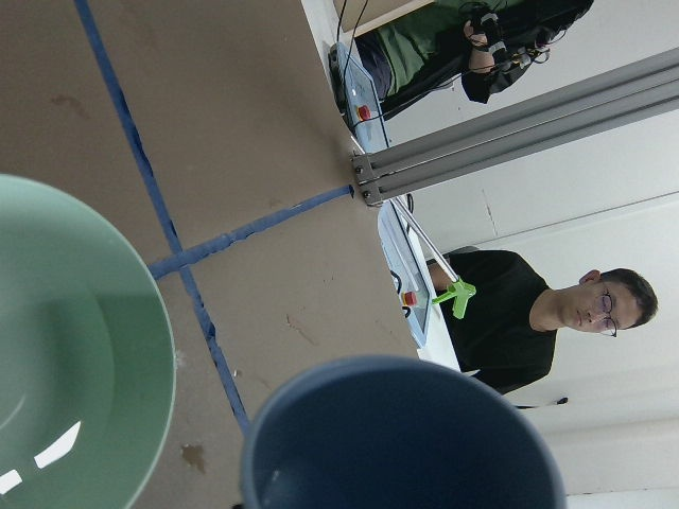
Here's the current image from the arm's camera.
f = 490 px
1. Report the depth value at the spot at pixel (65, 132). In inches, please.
Roughly 9.4 inches
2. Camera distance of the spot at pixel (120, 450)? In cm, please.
Roughly 18.6 centimeters
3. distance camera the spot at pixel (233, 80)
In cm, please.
Roughly 41.1 centimeters
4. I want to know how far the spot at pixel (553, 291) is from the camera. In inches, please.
Roughly 62.0 inches
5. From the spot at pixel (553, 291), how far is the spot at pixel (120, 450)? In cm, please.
Roughly 158.6 centimeters
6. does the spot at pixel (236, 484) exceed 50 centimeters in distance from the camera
No
